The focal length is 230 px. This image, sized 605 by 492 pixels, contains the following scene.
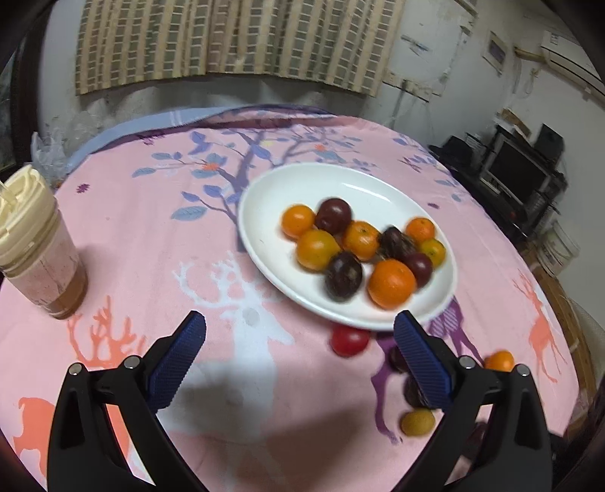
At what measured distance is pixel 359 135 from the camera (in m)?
0.589

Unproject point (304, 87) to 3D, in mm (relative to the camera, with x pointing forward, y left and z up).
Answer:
(893, -26, 752)

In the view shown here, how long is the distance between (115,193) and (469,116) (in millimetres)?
1774

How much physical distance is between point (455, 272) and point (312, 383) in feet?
0.635

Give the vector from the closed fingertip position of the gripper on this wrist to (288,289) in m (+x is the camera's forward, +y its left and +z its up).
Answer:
(0.037, 0.008, 0.006)

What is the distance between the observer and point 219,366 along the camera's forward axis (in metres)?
0.148

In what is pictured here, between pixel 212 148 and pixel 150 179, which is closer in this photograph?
pixel 150 179

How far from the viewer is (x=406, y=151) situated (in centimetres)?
59.7

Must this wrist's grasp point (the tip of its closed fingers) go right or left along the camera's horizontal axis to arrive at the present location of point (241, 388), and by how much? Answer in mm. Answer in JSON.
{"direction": "left", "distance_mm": 41}

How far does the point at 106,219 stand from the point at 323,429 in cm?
31.2

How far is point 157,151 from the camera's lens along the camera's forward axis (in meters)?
0.336

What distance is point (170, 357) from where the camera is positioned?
72 millimetres

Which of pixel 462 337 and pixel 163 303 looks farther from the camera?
pixel 462 337

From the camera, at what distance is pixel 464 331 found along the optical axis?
0.208 meters

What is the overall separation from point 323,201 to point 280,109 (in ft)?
1.271

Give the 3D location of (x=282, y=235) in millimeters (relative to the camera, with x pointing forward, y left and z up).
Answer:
(246, 18, 14)

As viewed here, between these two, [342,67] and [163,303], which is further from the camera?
[342,67]

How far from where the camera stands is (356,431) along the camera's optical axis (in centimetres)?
12.9

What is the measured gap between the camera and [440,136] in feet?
3.748

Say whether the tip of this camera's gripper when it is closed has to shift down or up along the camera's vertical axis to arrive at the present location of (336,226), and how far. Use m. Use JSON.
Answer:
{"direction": "up", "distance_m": 0.056}

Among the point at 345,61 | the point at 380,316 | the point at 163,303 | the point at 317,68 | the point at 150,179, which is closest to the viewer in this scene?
the point at 163,303

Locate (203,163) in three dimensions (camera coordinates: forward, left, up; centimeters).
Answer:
(32.9, 15.1, 13.6)

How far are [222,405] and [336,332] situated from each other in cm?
10.3

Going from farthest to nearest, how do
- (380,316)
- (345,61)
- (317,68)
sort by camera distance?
(317,68)
(345,61)
(380,316)

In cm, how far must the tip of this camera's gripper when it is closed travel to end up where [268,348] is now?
5.9

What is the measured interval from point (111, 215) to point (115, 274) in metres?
0.097

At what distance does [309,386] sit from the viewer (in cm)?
15.1
